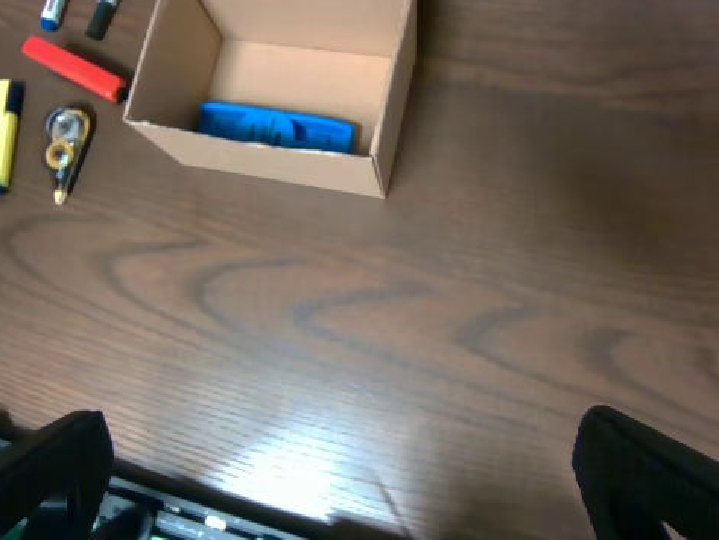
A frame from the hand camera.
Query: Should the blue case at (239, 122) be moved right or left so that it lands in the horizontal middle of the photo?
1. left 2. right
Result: 2. right
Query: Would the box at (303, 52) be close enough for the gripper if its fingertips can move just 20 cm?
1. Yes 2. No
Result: 2. No
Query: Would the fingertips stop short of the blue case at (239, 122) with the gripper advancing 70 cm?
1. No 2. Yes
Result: 1. No
